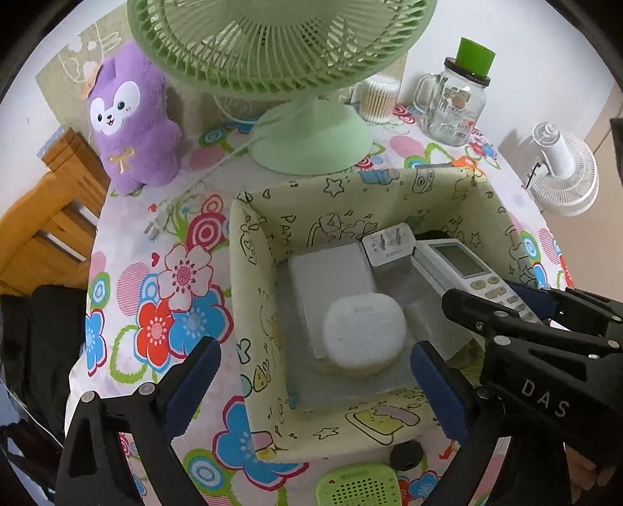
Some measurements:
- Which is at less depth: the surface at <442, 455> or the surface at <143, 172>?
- The surface at <442, 455>.
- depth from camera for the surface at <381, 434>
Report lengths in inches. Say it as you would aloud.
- Four inches.
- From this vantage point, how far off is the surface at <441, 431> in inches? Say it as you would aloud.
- Six inches.
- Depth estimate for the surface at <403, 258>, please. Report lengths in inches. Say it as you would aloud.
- Seven inches.
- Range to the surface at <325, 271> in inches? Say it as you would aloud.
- Seven inches.
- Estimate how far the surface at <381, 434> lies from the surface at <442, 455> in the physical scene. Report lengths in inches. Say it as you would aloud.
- Six inches.
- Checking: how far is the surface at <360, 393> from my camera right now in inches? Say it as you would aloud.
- Seven inches.
